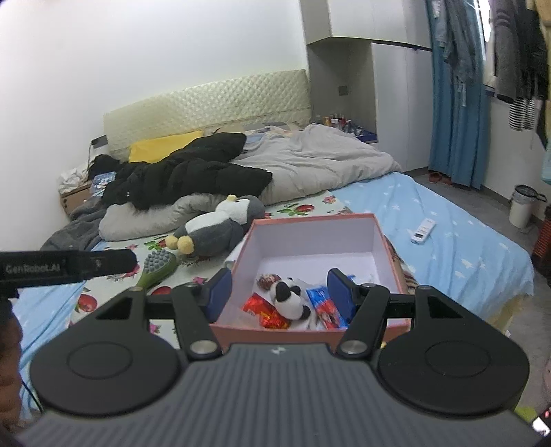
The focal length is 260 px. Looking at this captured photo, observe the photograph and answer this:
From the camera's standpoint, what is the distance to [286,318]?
1.550ft

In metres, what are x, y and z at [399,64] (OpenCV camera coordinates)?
(1.010, -1.253, 1.733)

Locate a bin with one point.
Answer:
(522, 206)

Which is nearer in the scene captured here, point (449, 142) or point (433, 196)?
point (433, 196)

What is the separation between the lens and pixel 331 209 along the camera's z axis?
88.0cm

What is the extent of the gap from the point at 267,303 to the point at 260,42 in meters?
2.16

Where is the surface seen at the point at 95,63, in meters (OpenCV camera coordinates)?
(-1.616, -1.315, 1.513)

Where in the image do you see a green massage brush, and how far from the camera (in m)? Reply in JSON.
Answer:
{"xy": [157, 266], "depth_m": 0.649}

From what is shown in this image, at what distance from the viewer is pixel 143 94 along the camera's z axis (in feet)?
5.92

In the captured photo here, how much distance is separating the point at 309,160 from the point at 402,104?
1.42 metres

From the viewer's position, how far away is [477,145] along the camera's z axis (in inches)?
67.59

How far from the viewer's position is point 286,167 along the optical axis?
3.300 ft

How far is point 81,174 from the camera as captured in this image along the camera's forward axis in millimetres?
1606

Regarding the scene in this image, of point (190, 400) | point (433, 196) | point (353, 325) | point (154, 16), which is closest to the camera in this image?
point (190, 400)

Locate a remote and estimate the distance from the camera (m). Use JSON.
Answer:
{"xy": [422, 232], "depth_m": 0.670}

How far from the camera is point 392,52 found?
1.67 metres

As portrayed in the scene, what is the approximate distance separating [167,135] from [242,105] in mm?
683

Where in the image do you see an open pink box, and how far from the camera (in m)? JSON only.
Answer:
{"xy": [311, 221], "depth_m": 0.630}

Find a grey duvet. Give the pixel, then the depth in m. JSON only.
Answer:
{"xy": [310, 160], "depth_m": 1.130}

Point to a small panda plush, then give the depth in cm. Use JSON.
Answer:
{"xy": [289, 297], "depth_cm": 45.4}

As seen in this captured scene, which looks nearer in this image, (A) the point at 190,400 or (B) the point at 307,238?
(A) the point at 190,400

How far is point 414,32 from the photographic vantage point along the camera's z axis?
159.4cm

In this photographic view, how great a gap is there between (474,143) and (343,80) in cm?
134.6
